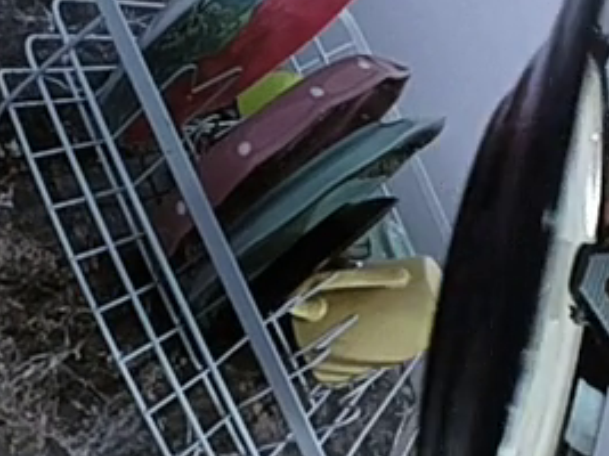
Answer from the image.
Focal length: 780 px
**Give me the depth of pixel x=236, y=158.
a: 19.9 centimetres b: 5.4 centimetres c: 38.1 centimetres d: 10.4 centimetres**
c

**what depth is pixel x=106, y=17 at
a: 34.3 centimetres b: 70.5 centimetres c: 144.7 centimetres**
a

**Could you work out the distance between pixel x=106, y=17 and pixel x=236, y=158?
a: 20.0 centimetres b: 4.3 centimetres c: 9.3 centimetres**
c

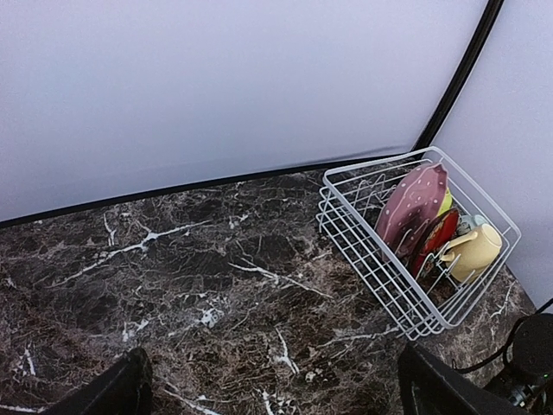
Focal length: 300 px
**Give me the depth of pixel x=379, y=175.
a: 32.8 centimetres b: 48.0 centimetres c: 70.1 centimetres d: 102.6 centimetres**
c

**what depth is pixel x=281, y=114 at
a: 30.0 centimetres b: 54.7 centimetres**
b

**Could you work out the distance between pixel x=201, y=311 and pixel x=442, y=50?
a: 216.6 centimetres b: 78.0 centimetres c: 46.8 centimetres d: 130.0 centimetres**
b

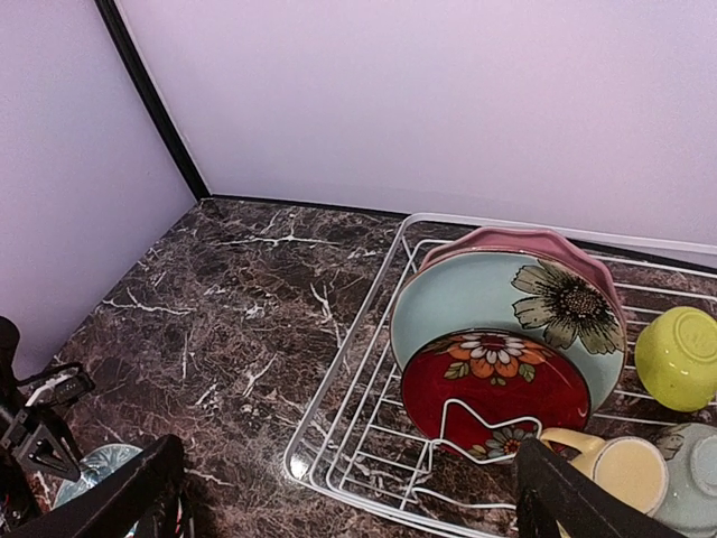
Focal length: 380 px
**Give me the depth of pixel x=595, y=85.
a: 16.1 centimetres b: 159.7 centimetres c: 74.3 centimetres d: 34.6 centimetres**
d

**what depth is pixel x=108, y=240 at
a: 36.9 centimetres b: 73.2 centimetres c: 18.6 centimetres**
b

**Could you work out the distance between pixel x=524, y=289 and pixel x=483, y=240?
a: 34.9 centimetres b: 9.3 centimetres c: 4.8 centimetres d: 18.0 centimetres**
c

